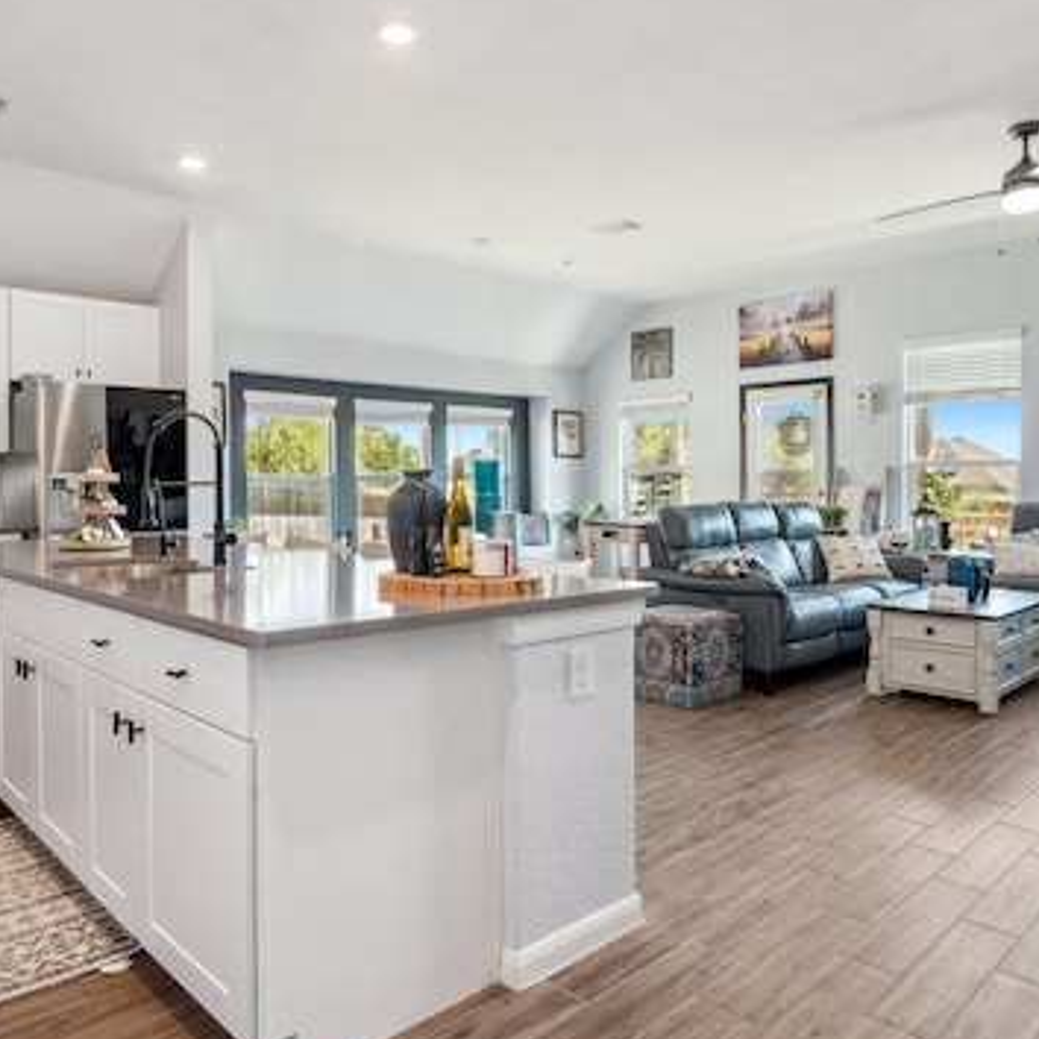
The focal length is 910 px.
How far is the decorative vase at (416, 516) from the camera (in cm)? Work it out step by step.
Endpoints: (418, 469), (412, 575)
Physical span ≈ 27.7 cm
Apparent span = sqrt((418 - 412)^2 + (575 - 469)^2) = 106 px
Distance = focal length * physical span / apparent span = 910 * 27.7 / 106 = 237.8 cm
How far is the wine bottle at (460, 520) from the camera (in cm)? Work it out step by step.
Endpoints: (459, 457), (459, 569)
Physical span ≈ 29.3 cm
Apparent span = 569 - 457 = 112 px
Distance = focal length * physical span / apparent span = 910 * 29.3 / 112 = 238.1 cm
